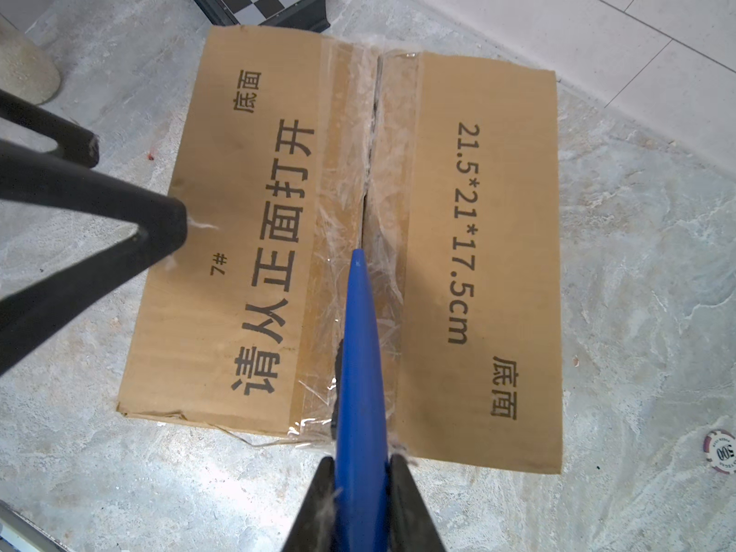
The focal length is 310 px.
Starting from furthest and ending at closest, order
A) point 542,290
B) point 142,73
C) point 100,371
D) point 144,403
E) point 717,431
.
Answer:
point 142,73 → point 717,431 → point 100,371 → point 542,290 → point 144,403

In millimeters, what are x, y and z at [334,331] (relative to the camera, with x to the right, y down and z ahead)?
(-17, 26, 147)

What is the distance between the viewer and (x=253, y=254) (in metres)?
0.15

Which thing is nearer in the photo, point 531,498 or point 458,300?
point 458,300

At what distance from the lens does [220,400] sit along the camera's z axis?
137mm

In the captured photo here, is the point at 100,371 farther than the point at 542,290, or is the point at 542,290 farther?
the point at 100,371

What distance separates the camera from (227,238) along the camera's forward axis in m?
0.16

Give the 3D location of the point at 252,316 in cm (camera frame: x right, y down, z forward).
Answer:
(-5.6, 1.9, 14.7)

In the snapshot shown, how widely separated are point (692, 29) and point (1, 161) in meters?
0.57

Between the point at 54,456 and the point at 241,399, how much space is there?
0.31 meters

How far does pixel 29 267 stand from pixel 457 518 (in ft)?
1.69

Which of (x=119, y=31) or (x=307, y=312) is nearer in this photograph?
(x=307, y=312)

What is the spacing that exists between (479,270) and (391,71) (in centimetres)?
11.7

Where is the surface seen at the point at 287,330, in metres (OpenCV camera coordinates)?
(-0.039, 0.025, 0.146)

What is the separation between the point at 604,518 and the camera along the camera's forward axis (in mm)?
310

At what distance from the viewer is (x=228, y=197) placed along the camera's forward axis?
0.529ft

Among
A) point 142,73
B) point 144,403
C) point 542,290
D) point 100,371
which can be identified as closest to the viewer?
point 144,403

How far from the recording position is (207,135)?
17.1 centimetres

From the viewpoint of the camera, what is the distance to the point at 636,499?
317 millimetres

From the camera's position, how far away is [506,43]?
46.0 cm

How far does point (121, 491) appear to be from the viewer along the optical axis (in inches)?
10.93

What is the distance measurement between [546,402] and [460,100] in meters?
0.15

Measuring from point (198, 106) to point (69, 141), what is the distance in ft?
0.20
